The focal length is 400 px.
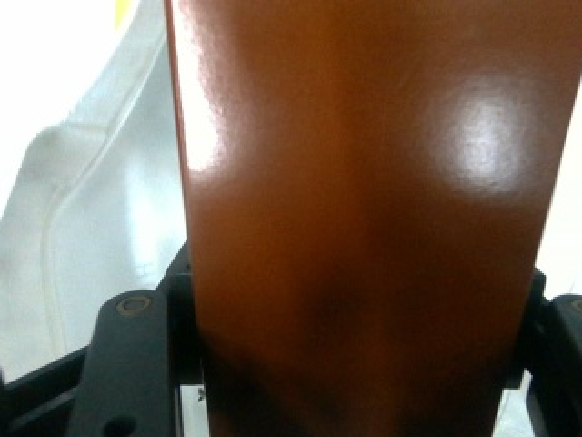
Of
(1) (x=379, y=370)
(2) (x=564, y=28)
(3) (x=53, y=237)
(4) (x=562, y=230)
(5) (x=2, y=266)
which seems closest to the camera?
(2) (x=564, y=28)

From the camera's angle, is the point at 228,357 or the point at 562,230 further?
the point at 562,230

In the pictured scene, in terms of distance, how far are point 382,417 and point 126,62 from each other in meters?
0.124

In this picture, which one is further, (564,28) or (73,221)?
(73,221)

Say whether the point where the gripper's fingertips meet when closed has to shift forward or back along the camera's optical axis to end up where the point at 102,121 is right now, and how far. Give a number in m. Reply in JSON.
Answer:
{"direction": "forward", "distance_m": 0.025}

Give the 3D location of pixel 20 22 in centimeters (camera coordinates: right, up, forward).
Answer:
(-15.2, 11.0, 22.2)

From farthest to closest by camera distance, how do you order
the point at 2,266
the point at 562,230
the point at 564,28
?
the point at 562,230
the point at 2,266
the point at 564,28

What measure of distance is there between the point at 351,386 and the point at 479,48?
0.062 meters

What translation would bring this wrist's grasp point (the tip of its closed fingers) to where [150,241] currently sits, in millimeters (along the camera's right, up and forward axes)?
(-82, -5, 90)

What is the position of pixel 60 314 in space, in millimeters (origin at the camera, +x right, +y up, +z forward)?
(-96, -40, 166)

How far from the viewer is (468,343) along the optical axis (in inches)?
2.81

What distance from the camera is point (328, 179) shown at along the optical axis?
0.062 meters

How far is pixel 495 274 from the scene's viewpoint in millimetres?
67

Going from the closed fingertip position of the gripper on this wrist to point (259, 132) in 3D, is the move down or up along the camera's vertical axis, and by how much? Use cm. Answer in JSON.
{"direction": "up", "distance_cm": 2.0}

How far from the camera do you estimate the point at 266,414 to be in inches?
3.11

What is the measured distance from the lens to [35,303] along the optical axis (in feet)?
0.496

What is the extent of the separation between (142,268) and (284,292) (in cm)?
15.2

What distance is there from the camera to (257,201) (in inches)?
2.52

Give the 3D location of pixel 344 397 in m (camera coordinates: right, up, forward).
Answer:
(0.010, -0.035, 0.077)

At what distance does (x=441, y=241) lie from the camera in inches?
2.56

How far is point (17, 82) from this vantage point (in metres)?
0.230

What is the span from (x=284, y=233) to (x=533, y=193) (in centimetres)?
4.0

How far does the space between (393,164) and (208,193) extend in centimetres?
3.0

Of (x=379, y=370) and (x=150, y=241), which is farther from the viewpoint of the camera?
(x=150, y=241)

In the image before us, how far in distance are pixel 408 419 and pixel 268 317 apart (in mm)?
36

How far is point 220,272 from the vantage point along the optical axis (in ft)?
0.226

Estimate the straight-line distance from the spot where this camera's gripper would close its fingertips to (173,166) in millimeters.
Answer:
118
